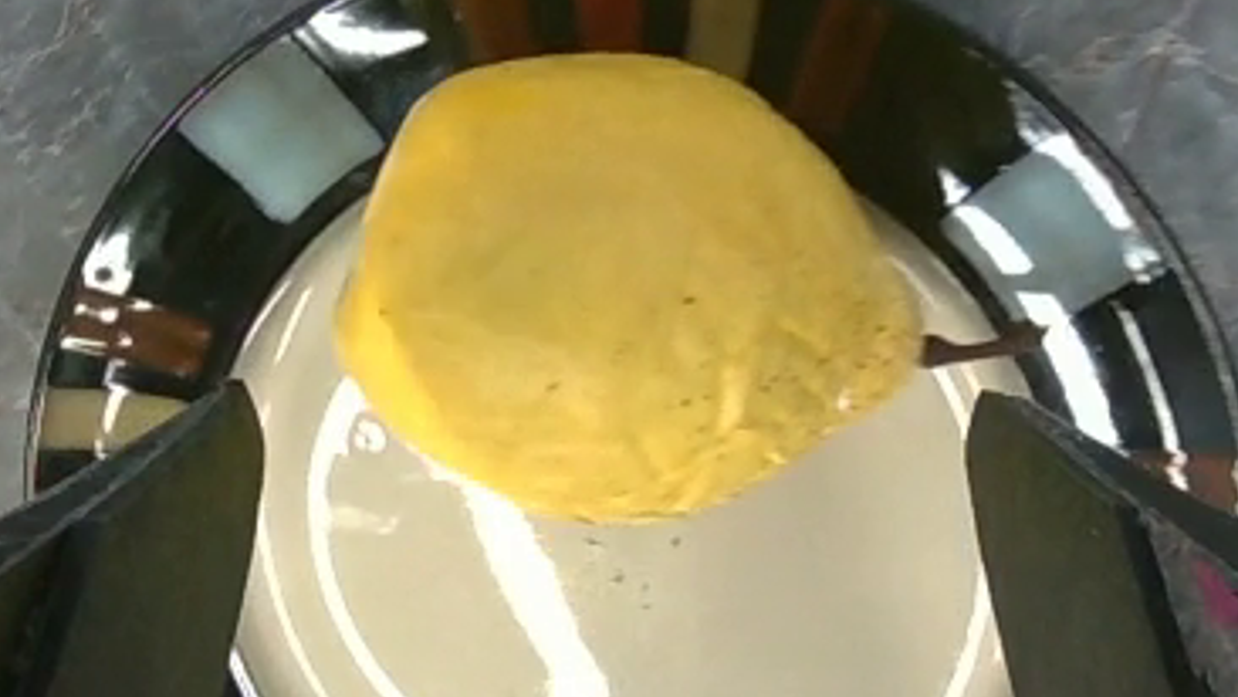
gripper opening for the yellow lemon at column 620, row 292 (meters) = 0.071
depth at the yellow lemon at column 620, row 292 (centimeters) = 16.8
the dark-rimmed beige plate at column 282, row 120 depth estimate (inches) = 9.2
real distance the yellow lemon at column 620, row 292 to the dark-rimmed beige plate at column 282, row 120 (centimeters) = 9.4
